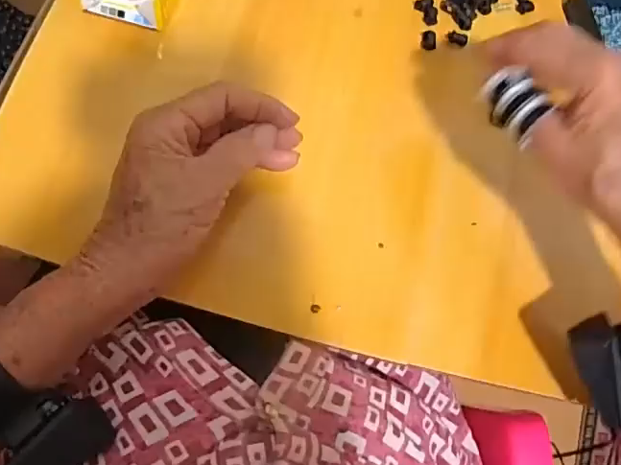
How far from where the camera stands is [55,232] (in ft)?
1.077

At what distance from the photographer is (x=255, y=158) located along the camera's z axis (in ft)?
1.036

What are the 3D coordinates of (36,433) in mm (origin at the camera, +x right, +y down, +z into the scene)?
(-141, 105, 270)

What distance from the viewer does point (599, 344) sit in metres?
0.309

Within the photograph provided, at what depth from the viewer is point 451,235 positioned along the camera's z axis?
0.380m

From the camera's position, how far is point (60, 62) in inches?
13.97

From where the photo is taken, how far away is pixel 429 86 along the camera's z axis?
40.3 cm

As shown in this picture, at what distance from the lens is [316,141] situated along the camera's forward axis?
0.378 metres

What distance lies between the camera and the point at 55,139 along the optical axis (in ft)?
1.100

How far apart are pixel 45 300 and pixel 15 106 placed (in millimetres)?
150

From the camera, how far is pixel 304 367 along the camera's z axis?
33.1 centimetres

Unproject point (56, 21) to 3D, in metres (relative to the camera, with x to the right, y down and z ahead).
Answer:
(-0.175, -0.146, 0.364)

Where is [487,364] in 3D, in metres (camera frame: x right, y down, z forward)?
(0.113, 0.084, 0.360)
